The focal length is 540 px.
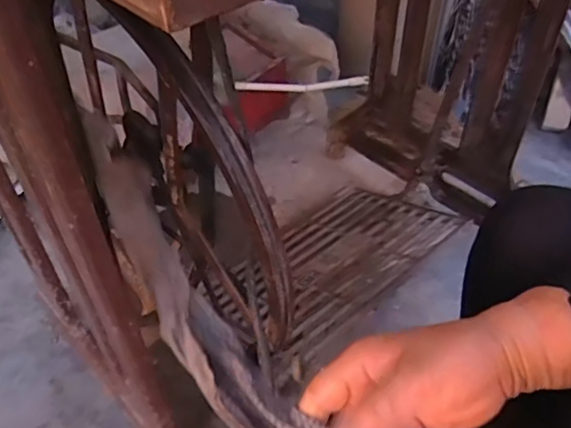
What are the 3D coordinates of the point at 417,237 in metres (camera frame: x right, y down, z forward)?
(0.177, 0.032, 0.723)

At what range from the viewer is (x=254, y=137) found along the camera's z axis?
1.019 metres

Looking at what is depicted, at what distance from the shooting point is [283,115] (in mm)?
1005

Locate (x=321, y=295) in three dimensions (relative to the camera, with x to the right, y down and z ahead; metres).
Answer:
(0.044, 0.099, 0.656)

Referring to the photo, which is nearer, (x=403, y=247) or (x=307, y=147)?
(x=403, y=247)

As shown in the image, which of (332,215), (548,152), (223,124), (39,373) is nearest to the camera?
(223,124)

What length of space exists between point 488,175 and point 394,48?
21.2cm

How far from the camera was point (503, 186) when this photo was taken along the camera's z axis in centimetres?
70.3

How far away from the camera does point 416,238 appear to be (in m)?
0.722

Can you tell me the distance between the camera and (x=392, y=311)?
0.748 meters

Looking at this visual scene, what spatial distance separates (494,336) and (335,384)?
0.096m

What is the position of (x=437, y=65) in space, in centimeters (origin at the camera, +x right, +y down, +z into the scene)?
(28.7, -28.0, 101.6)

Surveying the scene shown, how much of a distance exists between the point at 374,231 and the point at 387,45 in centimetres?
25.7

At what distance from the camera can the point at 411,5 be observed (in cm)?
68.3

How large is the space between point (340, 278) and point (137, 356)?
0.376m

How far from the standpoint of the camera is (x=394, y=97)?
0.783 meters

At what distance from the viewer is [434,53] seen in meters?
1.002

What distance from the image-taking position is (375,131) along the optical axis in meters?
0.849

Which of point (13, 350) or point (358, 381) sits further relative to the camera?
point (13, 350)

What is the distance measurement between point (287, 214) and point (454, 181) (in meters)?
0.278

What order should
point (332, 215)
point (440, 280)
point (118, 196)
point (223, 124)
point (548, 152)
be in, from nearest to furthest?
point (223, 124)
point (118, 196)
point (440, 280)
point (332, 215)
point (548, 152)

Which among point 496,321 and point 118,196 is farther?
point 118,196

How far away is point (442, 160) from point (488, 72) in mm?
157
